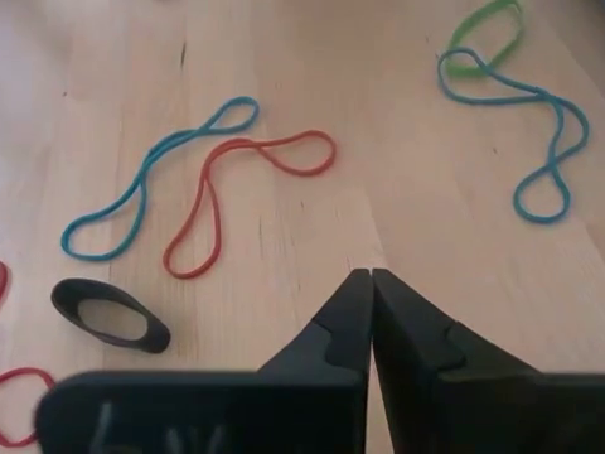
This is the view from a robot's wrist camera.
At what distance from the camera does the point at column 187, row 97 appear in mm? Just the number.
280

In terms of distance from the camera, does the point at column 582, row 95 exceed the point at column 522, row 250? Reply YES or NO.
YES

Could you estimate how far the point at column 204, row 157 is from the camera in mm? Just the number.
249

what depth is the point at column 555, row 254 at
In mm, please. Just the number.
178

Check: the point at column 561, row 348 nearer than 200 millimetres to camera? Reply YES or NO.
YES

Tell me the distance from the camera to the point at column 250, row 249. In mm, please. Just the number.
212

